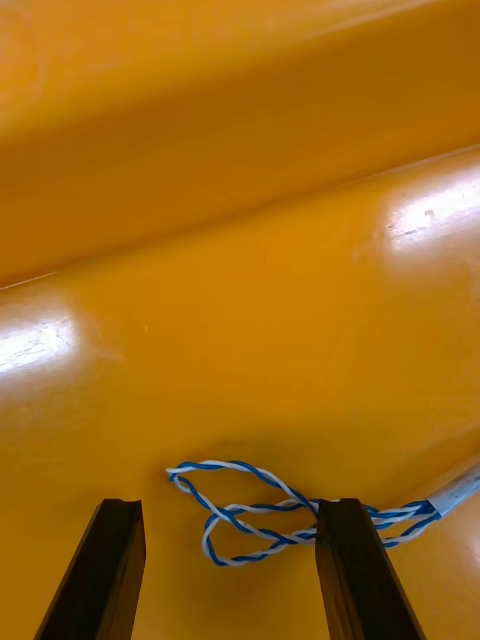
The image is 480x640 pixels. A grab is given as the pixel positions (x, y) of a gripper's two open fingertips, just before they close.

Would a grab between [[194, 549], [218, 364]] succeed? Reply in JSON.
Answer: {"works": true}

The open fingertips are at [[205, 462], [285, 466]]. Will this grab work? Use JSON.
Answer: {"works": false, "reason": "finger_hits_object"}

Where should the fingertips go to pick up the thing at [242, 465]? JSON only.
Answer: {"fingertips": [[227, 511], [246, 411]]}

